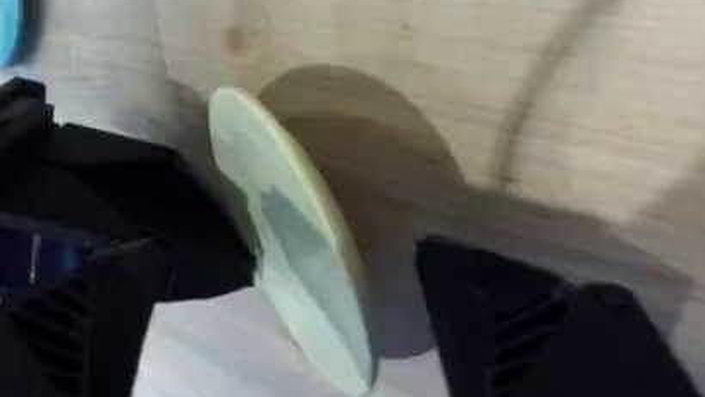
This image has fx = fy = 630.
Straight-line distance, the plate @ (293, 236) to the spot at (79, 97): 0.18 m.
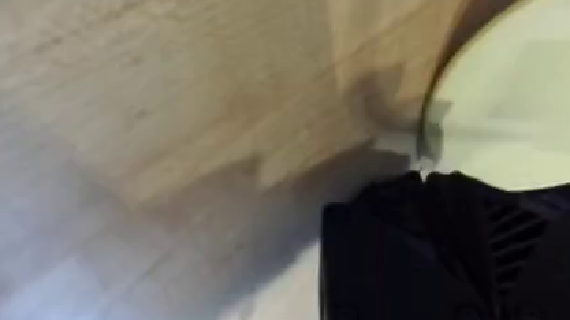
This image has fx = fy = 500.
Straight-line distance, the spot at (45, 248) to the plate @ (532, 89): 0.16 m.
